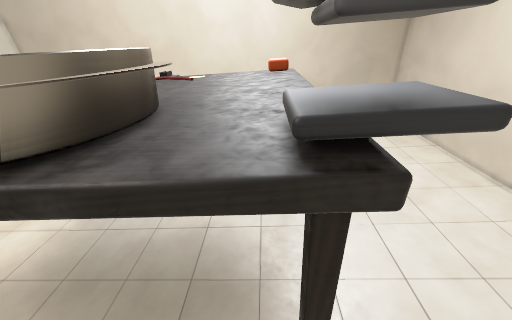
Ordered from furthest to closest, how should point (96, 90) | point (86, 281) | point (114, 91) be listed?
1. point (86, 281)
2. point (114, 91)
3. point (96, 90)

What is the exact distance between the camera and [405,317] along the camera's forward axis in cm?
74.7

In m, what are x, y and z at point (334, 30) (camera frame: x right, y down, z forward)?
(0.814, -1.342, 2.185)

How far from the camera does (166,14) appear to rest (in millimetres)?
2174

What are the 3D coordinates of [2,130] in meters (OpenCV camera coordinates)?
(-0.294, -0.034, 0.245)

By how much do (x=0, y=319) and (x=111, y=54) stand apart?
1239mm

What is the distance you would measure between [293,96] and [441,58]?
2.231m

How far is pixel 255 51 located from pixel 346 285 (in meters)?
2.263

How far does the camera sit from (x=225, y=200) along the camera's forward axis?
0.701ft

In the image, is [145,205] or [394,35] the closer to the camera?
[145,205]

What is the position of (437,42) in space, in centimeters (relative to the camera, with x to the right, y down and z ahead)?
(154.8, -100.2, 179.8)

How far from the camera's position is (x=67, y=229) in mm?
1248

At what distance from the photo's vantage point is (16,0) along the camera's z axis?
7.102ft

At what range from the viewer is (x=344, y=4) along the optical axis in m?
0.190

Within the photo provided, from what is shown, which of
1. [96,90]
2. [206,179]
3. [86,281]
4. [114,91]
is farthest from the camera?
[86,281]

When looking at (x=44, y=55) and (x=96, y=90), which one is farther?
(x=96, y=90)

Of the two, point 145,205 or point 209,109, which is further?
point 209,109

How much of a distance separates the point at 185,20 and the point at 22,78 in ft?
7.964

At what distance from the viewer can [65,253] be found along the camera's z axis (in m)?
1.095

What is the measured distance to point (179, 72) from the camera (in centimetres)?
244.1

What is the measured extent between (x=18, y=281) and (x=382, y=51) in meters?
3.263

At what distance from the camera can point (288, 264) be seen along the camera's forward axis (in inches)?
37.62

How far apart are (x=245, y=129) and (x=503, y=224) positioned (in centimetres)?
151.7
